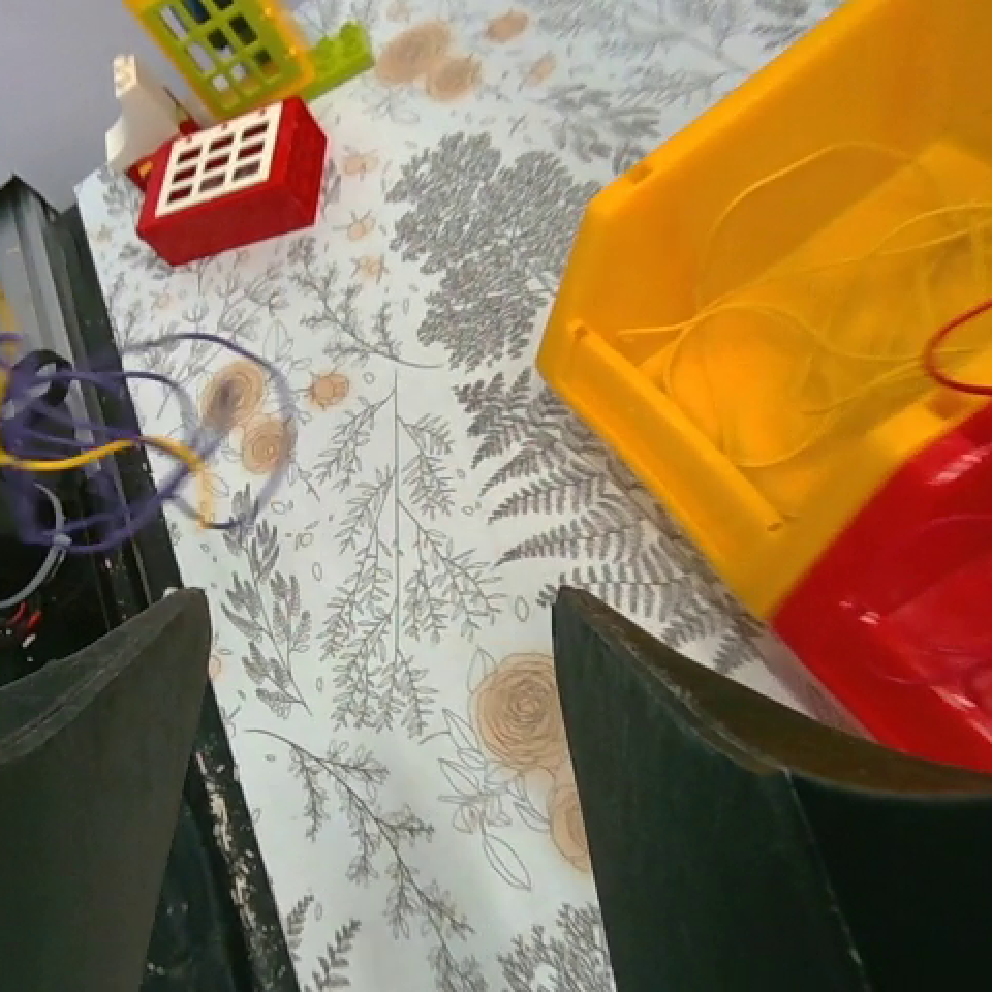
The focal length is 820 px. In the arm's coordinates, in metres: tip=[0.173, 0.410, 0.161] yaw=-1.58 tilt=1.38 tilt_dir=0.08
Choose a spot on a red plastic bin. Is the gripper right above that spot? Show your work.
Red plastic bin: pixel (933, 621)
Going straight down, the gripper lands at: (575, 751)
Offset right in the picture ≈ 0.107 m
Offset up in the picture ≈ 0.025 m
Picture right, in the arm's axes = (cos(yaw), sin(yaw)) = (cos(-1.58), sin(-1.58)) = (-0.009, -1.000)
Picture up, in the arm's axes = (-sin(yaw), cos(yaw)) = (1.000, -0.009)
Move = offset right × picture right + offset up × picture up = 0.107 × (-0.009, -1.000) + 0.025 × (1.000, -0.009) = (0.024, -0.107) m
Goal = tip + move = (0.173, 0.410) + (0.024, -0.107) = (0.197, 0.303) m
Length of the move = √(0.024² + (-0.107)²) = 0.110 m
Lined up (within 0.02 m)? 0.110 ≥ 0.02, so no
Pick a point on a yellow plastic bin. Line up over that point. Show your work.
Yellow plastic bin: pixel (637, 393)
Going straight down, the gripper lands at: (575, 751)
Offset right in the picture ≈ 0.042 m
Offset up in the picture ≈ 0.097 m
Picture right, in the arm's axes = (cos(yaw), sin(yaw)) = (cos(-1.58), sin(-1.58)) = (-0.009, -1.000)
Picture up, in the arm's axes = (-sin(yaw), cos(yaw)) = (1.000, -0.009)
Move = offset right × picture right + offset up × picture up = 0.042 × (-0.009, -1.000) + 0.097 × (1.000, -0.009) = (0.097, -0.043) m
Goal = tip + move = (0.173, 0.410) + (0.097, -0.043) = (0.270, 0.367) m
Length of the move = √(0.097² + (-0.043)²) = 0.106 m
Lined up to begin with (within 0.02 m)? 0.106 ≥ 0.02, so no
